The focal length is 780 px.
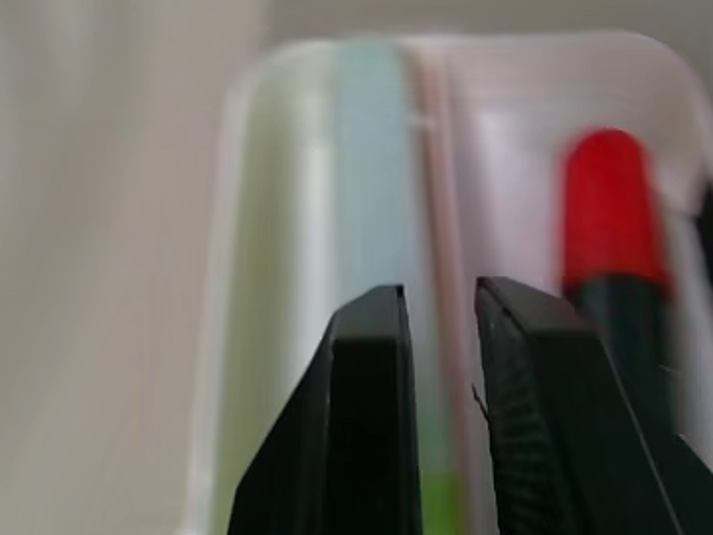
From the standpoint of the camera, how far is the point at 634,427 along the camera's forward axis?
0.221 ft

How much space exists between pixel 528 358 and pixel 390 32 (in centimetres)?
10.4

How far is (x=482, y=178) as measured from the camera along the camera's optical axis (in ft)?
0.442

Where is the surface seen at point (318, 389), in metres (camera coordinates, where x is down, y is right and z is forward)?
(0.012, -0.004, 0.075)

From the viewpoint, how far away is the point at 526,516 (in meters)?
0.072

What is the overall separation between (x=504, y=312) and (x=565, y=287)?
0.037 m

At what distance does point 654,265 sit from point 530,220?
22 millimetres

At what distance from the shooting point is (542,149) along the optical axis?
13.7 centimetres

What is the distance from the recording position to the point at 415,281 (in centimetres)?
11.2

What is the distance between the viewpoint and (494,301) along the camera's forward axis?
9.3 cm

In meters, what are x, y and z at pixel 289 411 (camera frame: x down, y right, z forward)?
(0.014, -0.006, 0.074)

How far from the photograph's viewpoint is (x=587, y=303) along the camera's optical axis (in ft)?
0.379

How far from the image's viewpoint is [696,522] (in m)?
0.061

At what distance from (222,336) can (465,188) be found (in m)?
0.048

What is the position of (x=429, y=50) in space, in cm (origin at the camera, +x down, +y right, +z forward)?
(-4.0, 1.4, 14.2)

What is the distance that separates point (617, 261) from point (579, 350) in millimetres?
46

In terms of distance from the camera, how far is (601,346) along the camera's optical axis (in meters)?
0.077

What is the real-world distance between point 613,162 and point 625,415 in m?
0.070
